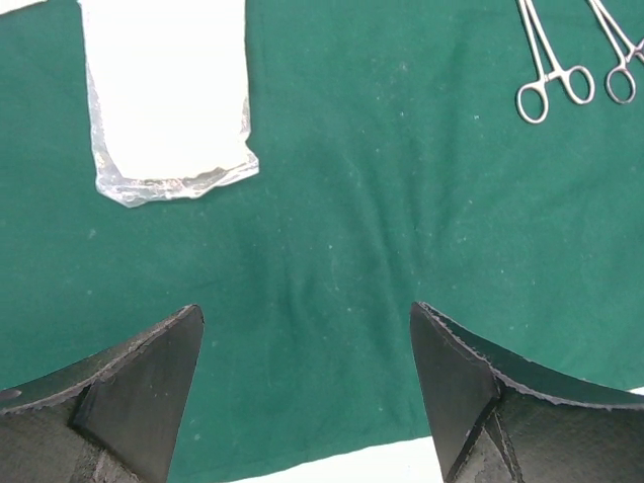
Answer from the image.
[request] Need to know the nearer one: the surface at (x=360, y=423) or the surface at (x=447, y=353). Reply in plain English.
[reply] That would be the surface at (x=447, y=353).
[request] delta depth the surface at (x=586, y=14) vs the surface at (x=66, y=191)? Reply in plain English.
[reply] Roughly 6.5 centimeters farther from the camera.
[request] For this image, determine the depth of the surface at (x=67, y=29). Reply in plain English.
[reply] That's 22.4 centimeters.
[request] How far do you reckon the surface at (x=67, y=29) is from the surface at (x=360, y=423)? Reply in plain English.
[reply] They're about 29.4 centimeters apart.
[request] Need depth of the surface at (x=230, y=48) from the camera. Reply in plain English.
[reply] Its depth is about 23.0 centimeters.
